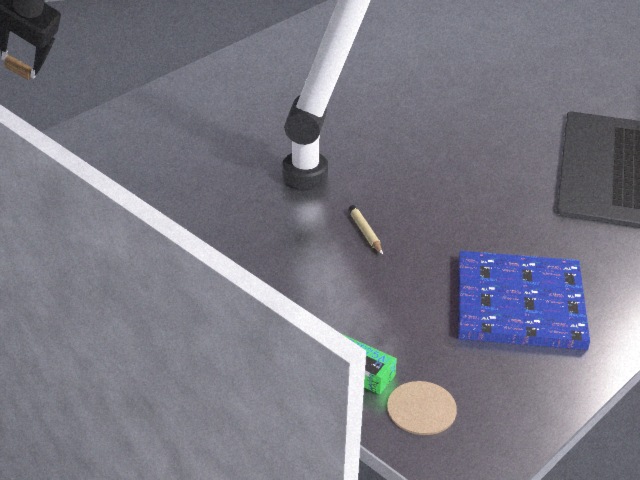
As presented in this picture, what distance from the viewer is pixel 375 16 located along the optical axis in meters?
2.476

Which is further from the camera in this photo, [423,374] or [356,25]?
[356,25]

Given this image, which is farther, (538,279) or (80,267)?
(538,279)

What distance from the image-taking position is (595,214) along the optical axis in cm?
187.9

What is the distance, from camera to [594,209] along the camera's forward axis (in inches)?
74.42

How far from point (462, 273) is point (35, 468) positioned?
743mm

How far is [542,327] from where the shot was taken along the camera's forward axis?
1639 millimetres

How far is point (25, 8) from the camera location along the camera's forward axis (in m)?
1.750

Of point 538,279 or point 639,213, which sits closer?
point 538,279

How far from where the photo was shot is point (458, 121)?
2.130 m

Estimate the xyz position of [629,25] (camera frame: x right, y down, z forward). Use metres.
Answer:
(0.722, -0.500, 2.465)

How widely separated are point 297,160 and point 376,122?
0.267 metres

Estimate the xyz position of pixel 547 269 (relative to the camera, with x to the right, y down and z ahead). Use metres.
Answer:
(0.376, 0.049, 1.747)

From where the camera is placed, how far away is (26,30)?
178.6 cm

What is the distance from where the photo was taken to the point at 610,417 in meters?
2.631

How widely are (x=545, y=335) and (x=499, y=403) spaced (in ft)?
0.493

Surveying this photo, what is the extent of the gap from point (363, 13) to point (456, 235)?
416 mm
